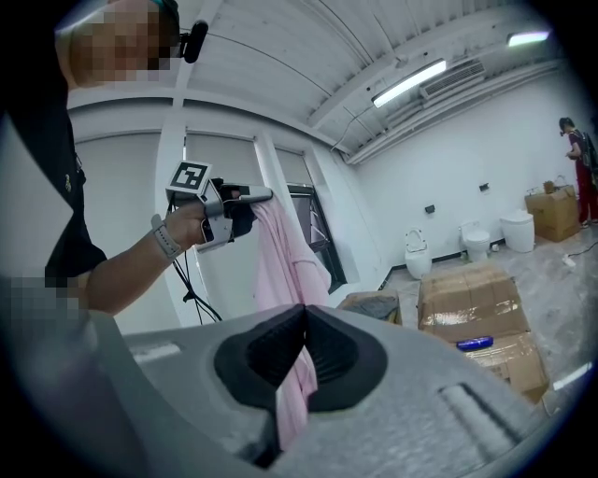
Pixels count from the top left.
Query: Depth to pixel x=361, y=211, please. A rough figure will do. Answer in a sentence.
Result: From the lens, pixel x=361, y=211 is about 8 feet away.
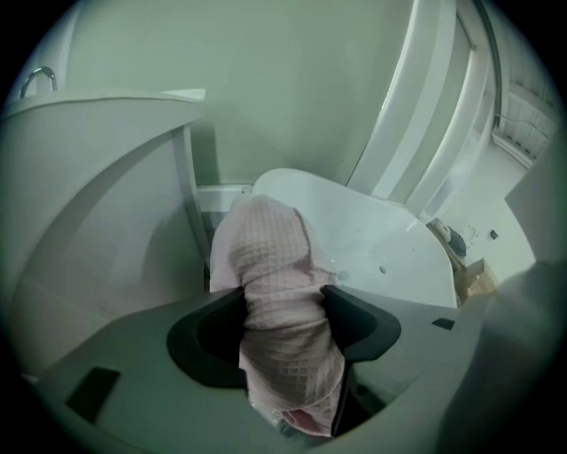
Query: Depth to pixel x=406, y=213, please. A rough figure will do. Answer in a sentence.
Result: From the lens, pixel x=406, y=213 is about 3 feet away.
